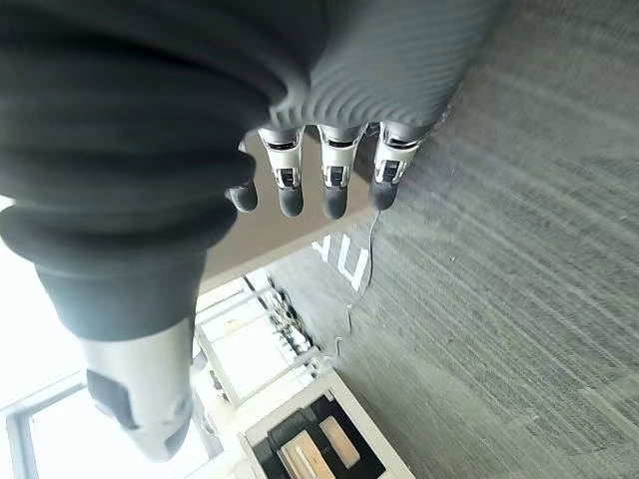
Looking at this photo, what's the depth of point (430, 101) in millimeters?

Around 96 millimeters.

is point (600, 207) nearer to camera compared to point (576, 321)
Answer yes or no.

Yes.

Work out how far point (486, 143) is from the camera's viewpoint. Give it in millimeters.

Around 704 millimeters.

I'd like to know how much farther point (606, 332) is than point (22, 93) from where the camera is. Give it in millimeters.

Around 626 millimeters.

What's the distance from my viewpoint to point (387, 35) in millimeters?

Around 70 millimeters.

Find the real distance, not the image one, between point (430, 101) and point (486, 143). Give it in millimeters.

Around 740 millimeters.

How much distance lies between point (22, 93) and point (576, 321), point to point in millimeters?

Around 951 millimeters.

